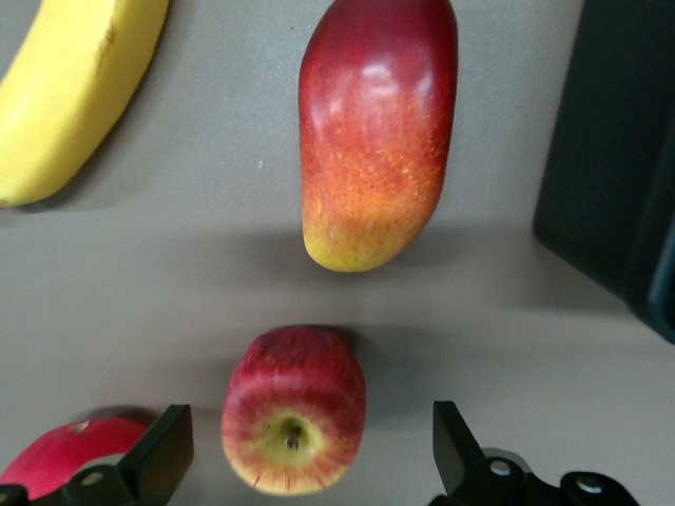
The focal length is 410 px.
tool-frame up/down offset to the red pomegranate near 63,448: 33 mm down.
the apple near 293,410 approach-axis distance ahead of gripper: 7 mm.
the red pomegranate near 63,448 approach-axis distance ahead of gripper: 30 mm.
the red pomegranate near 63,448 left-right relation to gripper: Left.
